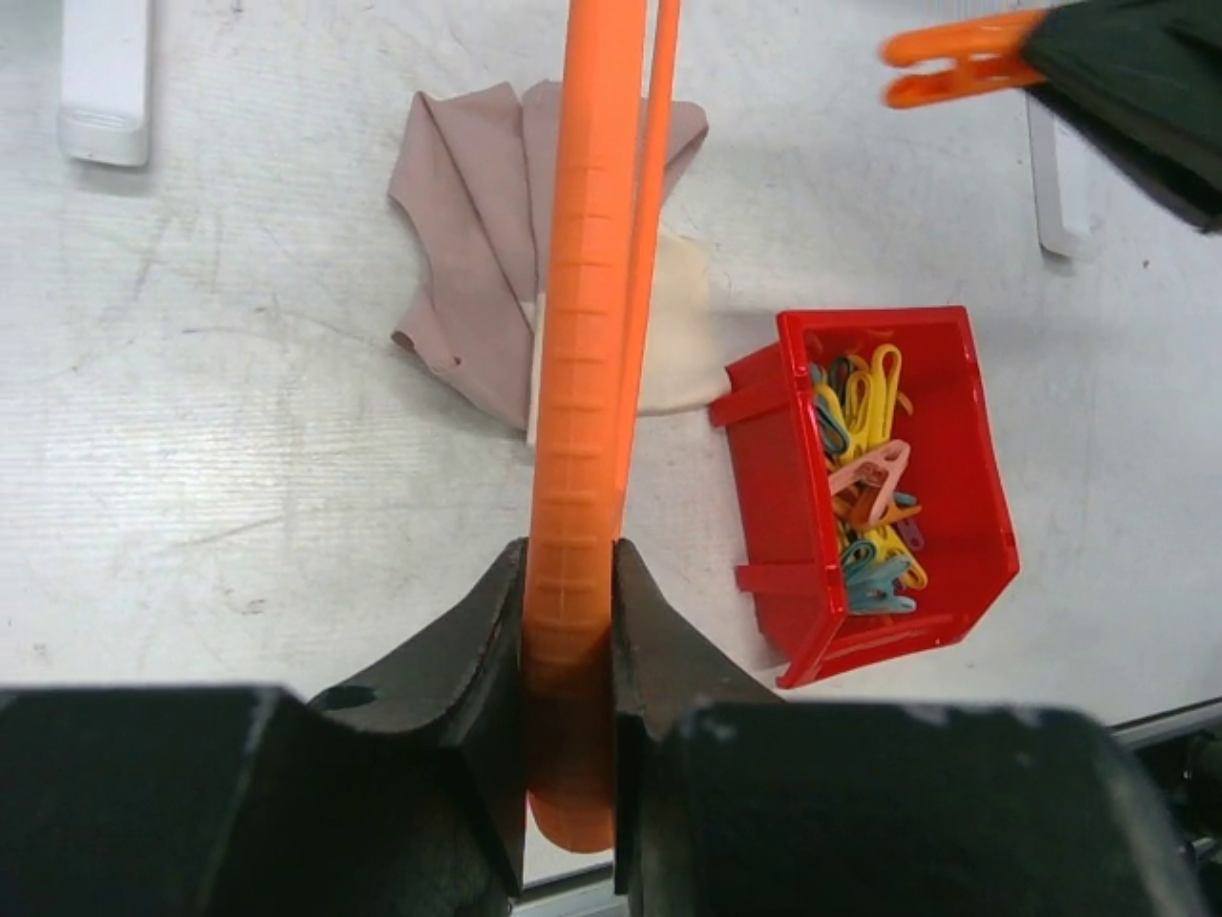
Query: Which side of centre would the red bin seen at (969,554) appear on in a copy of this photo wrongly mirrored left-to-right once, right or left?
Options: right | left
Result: left
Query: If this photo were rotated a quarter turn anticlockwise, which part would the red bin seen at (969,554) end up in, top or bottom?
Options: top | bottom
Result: top
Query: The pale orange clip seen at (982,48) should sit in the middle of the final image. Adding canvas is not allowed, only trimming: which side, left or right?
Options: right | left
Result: left
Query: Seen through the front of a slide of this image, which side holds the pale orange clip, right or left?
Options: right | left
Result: right
